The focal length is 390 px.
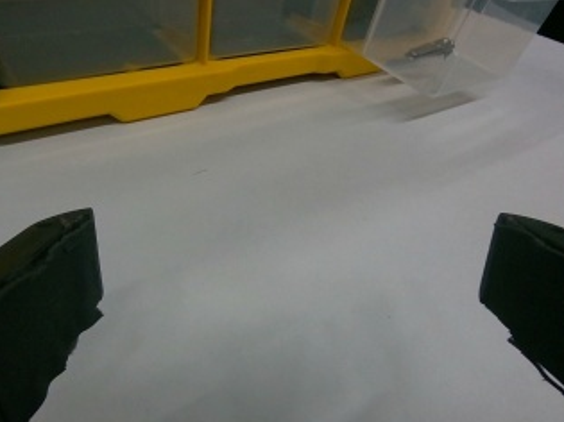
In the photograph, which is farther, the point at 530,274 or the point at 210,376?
the point at 210,376

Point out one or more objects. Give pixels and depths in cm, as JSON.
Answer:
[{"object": "organizer", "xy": [124, 84], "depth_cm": 21.3}]

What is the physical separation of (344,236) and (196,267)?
0.074 metres

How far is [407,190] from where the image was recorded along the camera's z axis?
23.0cm

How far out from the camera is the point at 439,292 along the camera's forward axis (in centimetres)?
17.7

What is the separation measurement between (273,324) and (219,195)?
0.248 ft

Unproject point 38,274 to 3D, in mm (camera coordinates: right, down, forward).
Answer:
(-43, 11, 65)

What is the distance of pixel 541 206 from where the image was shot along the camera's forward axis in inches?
9.60

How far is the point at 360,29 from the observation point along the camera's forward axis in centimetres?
30.9

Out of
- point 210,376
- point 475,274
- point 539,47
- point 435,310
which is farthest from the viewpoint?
point 539,47

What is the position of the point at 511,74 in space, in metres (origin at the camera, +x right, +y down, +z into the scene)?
(0.238, -0.143, 0.421)

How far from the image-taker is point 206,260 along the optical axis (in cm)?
16.4

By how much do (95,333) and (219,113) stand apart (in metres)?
0.167

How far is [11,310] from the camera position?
0.059 metres

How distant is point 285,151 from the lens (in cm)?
23.7

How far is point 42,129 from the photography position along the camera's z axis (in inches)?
8.15

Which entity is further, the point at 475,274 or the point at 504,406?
the point at 475,274

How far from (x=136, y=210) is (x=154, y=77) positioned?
9.1 cm
